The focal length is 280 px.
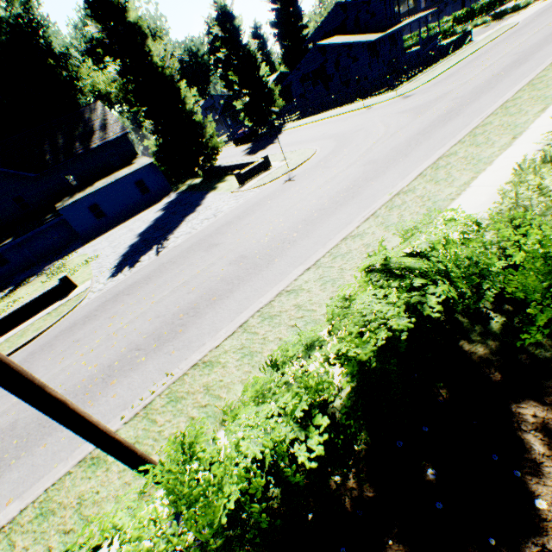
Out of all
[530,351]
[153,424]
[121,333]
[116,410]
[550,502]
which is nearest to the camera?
[550,502]

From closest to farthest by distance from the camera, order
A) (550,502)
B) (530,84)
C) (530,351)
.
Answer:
(550,502) → (530,351) → (530,84)

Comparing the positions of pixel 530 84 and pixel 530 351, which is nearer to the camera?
pixel 530 351

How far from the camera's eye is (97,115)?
3192cm

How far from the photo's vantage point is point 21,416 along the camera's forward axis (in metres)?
7.67

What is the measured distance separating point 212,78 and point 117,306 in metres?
68.1

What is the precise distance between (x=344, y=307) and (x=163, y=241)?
14.4m

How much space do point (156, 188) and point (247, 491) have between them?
3220 centimetres

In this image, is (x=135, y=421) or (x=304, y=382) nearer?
(x=304, y=382)

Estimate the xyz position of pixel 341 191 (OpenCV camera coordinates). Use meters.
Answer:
(2.75, -3.54, 11.48)

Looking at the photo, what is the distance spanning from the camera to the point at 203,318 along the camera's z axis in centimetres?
798

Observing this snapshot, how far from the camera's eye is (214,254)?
1149 centimetres

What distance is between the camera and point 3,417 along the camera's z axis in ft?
26.3

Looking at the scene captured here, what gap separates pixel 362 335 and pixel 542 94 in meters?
14.5

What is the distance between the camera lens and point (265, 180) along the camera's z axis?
57.6ft

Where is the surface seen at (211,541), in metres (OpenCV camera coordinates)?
(-0.57, 2.34, 2.44)

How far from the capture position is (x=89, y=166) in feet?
98.5

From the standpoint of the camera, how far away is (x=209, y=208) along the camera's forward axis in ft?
58.9

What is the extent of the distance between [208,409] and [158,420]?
115 cm

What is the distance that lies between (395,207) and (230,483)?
27.2ft

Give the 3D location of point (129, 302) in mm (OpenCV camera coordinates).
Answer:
(-5789, 1042, 10930)

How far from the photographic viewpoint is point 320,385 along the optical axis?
2.84 metres
